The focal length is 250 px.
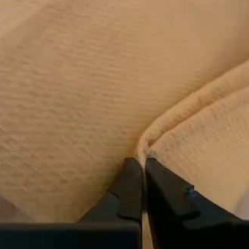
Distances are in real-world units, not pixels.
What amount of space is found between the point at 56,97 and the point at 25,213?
4.5 cm

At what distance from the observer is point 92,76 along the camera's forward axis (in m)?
0.107

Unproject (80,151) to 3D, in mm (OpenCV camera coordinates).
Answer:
(-18, 11, 100)

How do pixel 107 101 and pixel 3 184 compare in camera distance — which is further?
pixel 107 101

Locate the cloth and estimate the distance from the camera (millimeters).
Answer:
(107, 119), 108 millimeters

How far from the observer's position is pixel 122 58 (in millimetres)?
116

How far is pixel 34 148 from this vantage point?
0.089m

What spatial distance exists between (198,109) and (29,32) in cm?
8.9

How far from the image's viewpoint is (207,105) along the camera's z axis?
13.4 cm

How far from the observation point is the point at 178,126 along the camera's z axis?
123mm

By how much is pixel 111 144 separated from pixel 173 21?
7.7 cm

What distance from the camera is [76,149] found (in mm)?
99

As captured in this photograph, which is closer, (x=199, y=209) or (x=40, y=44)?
(x=199, y=209)

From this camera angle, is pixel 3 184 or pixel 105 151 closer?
pixel 3 184

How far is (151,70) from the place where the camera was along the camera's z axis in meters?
0.124

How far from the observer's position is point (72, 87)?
0.102 metres

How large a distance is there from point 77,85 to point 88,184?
0.135 ft

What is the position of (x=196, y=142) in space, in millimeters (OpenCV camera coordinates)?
(36, 9, 126)
